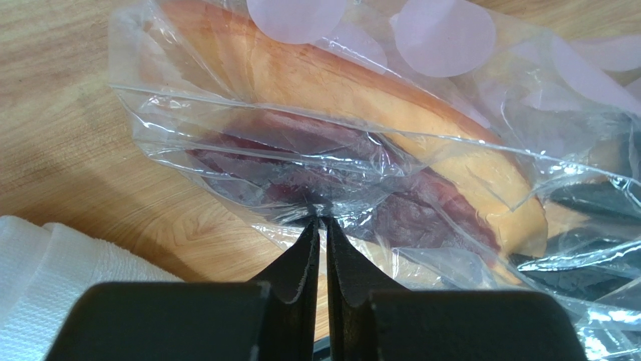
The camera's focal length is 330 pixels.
[request] Estimate the camera's range to point (197, 268).
[a] 0.27 metres
[b] 0.18 metres
[reply] [b] 0.18 metres
[request] How far is the rolled white towel at (45, 263) from where the picture was taken?
[a] 0.10 metres
[b] 0.20 metres
[c] 0.06 metres
[d] 0.03 metres
[reply] [a] 0.10 metres
[request] What's the distance between point (596, 114) and the rolled white towel at (45, 263)?
[a] 0.63 metres
[b] 0.14 metres
[c] 0.30 metres
[reply] [c] 0.30 metres
[request] Depth to point (218, 26), please.
[a] 0.22 metres
[b] 0.12 metres
[c] 0.07 metres
[d] 0.04 metres
[reply] [b] 0.12 metres
[request] Check: the zip-top bag at (466, 150) nearer than 0.36 metres to camera?
[a] Yes
[b] No
[reply] [a] Yes
[request] For this image, determine the depth of point (448, 155).
[a] 0.11 metres
[b] 0.20 metres
[reply] [b] 0.20 metres
[request] Am I right that point (596, 114) is closer to the camera than point (442, 117), or not?
[a] Yes
[b] No
[reply] [b] No
